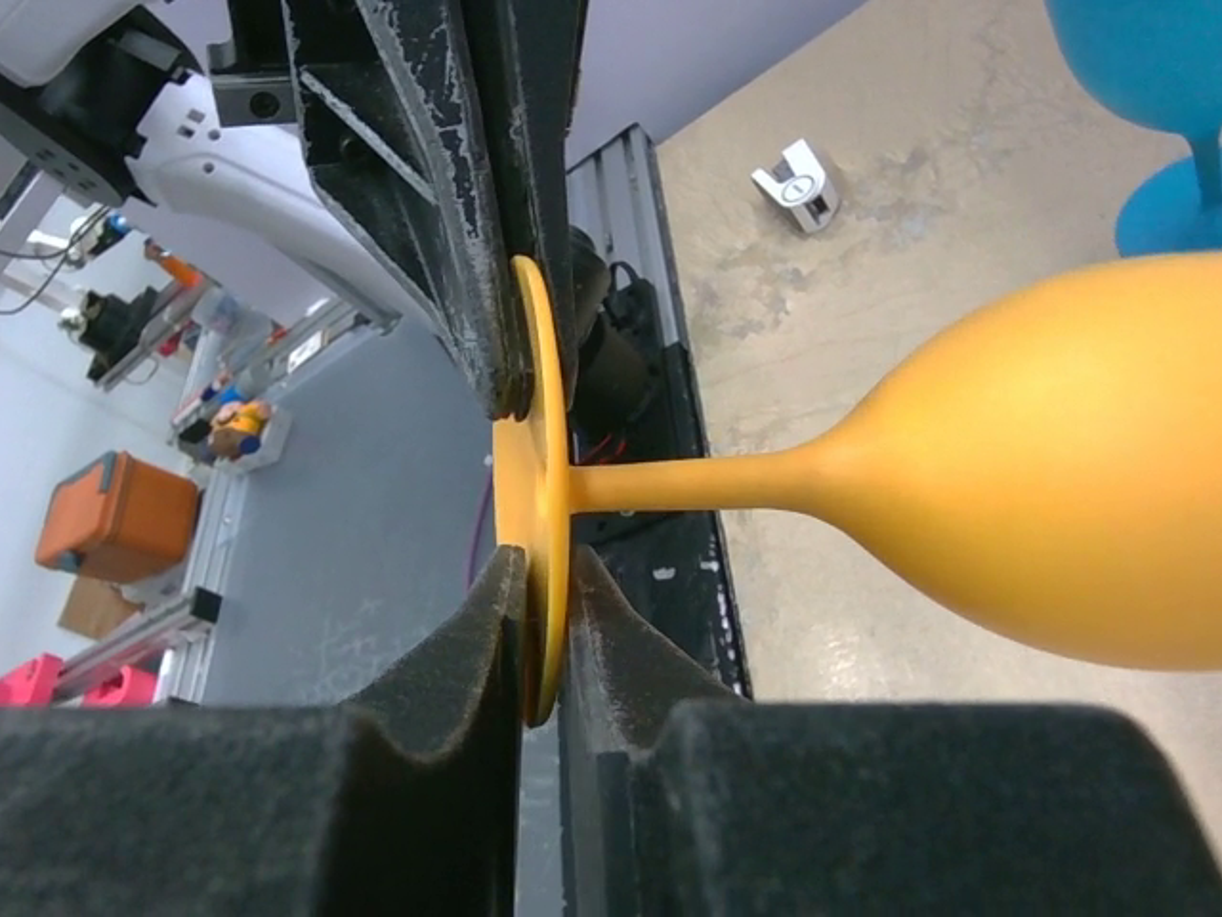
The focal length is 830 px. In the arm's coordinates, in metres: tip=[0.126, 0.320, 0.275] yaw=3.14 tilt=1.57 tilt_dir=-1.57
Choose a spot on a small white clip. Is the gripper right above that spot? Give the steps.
Small white clip: pixel (795, 186)
Where the gripper would land: (990, 851)
Offset right in the picture ~ 0.015 m (measured parallel to the ground, though from here the point appears left of the landing spot)
Offset up in the picture ~ 0.378 m
Picture right, in the arm's axes = (cos(yaw), sin(yaw)) = (cos(3.14), sin(3.14)) = (-1.000, 0.002)
Picture up, in the arm's axes = (-sin(yaw), cos(yaw)) = (-0.002, -1.000)
Move = offset right * picture right + offset up * picture up = 0.015 * (-1.000, 0.002) + 0.378 * (-0.002, -1.000) = (-0.016, -0.378) m
Target = tip + move = (0.126, 0.320) + (-0.016, -0.378) = (0.110, -0.058) m
Distance to move = sqrt((-0.016)**2 + (-0.378)**2) = 0.378 m
Lined up (within 0.02 m)? 0.378 >= 0.02, so no
